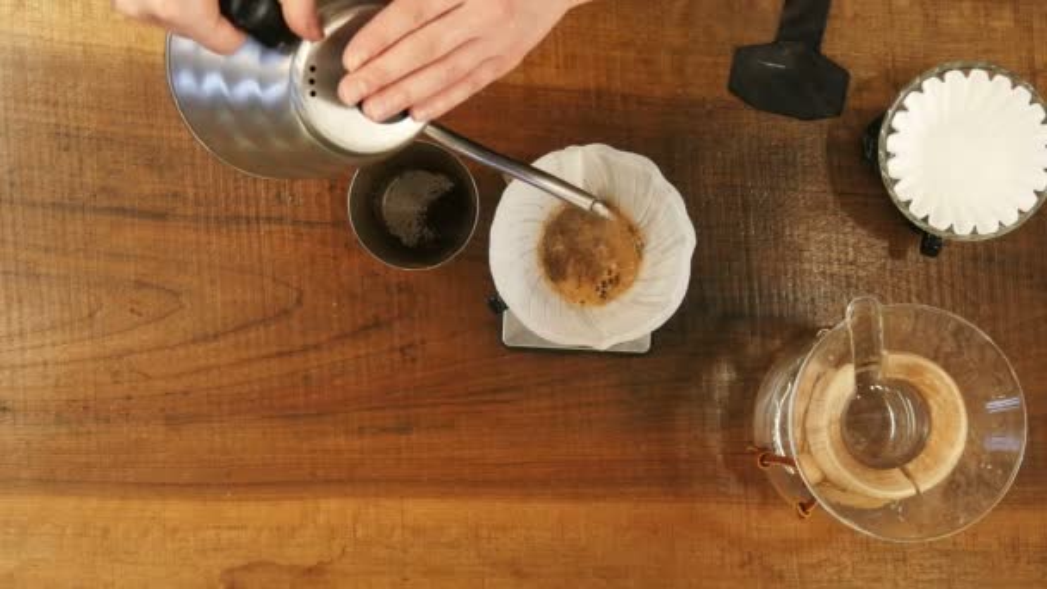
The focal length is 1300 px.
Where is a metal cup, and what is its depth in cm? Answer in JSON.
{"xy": [414, 207], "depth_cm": 82.7}
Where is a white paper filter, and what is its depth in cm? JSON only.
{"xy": [629, 198], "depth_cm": 80.4}
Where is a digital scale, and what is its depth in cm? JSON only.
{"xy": [536, 341], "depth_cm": 83.1}
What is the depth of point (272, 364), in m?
0.829
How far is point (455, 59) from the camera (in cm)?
68.2
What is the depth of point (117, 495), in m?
0.820
